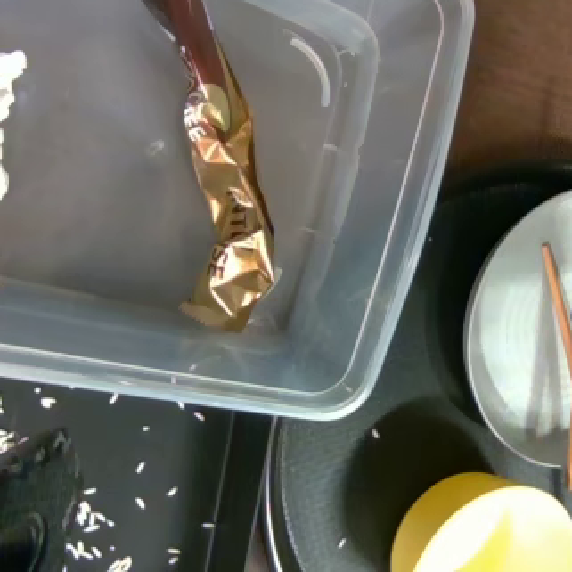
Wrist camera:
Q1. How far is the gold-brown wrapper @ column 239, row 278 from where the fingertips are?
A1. 192 mm

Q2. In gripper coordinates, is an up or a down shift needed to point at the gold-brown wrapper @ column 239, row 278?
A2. Down

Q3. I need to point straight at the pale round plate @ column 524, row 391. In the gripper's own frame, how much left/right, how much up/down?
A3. Right: 108 mm; down: 181 mm

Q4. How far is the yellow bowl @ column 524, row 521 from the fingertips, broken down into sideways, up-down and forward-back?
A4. Right: 103 mm; down: 245 mm; forward: 185 mm

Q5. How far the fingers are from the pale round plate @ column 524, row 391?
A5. 316 mm

